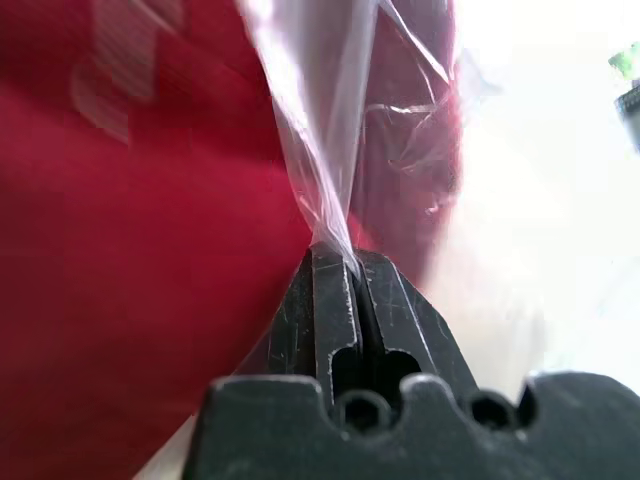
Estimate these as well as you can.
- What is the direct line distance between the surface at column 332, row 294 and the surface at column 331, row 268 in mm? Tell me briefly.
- Roughly 8 millimeters in a straight line.
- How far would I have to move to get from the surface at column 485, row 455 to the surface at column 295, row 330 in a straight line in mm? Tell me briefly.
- About 32 millimeters, straight-line.
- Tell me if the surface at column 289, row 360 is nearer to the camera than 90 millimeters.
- yes
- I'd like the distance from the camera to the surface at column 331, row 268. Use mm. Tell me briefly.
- Roughly 77 millimeters from the viewpoint.
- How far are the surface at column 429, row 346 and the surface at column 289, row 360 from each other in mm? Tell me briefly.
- About 22 millimeters.
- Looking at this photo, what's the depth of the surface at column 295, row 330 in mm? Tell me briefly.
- Approximately 65 millimeters.
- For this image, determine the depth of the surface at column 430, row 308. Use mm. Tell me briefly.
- 71 millimeters or so.
